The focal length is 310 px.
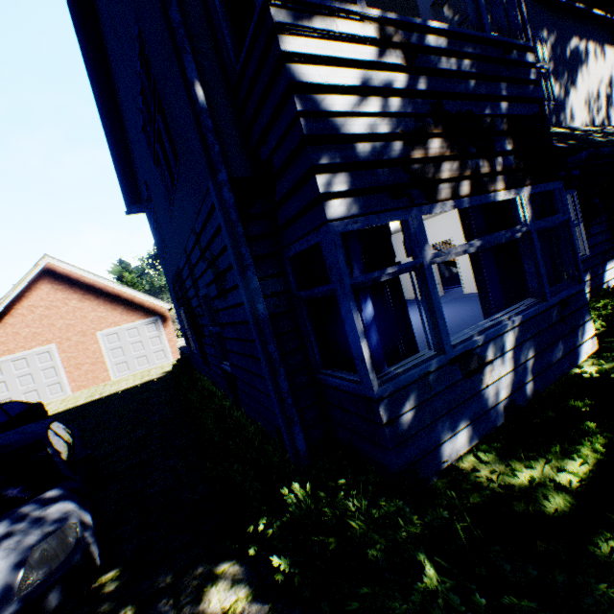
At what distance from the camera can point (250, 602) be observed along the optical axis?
2.77 meters

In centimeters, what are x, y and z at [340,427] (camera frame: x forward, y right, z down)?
(354, 38, 139)

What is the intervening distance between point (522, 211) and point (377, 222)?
247cm

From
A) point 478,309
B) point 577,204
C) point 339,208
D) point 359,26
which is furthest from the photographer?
point 478,309

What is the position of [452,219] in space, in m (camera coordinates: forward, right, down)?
(11.85, 5.61, -3.39)

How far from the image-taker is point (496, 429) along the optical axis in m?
3.46

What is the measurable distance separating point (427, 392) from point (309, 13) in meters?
3.62

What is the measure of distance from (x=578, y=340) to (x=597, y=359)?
53cm

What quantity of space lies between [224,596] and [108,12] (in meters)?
9.96

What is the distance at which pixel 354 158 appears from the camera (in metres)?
2.81

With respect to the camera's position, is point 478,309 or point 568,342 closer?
point 568,342

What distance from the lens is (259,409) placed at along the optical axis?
14.4ft

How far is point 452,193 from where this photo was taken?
3381 mm

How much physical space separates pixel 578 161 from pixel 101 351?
21.7m

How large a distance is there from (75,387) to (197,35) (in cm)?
2007

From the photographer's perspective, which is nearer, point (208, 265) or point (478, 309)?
point (208, 265)

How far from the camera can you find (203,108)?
323 cm

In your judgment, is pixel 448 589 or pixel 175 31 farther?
pixel 175 31

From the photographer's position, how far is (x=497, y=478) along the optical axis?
8.78 feet

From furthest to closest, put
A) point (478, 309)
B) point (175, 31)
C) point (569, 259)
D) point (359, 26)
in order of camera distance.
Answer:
point (478, 309)
point (569, 259)
point (175, 31)
point (359, 26)

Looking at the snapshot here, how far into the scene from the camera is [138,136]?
7.61 meters

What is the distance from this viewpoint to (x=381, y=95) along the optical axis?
301 cm

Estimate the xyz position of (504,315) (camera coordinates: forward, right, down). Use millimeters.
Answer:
(4102, 2634, 109)
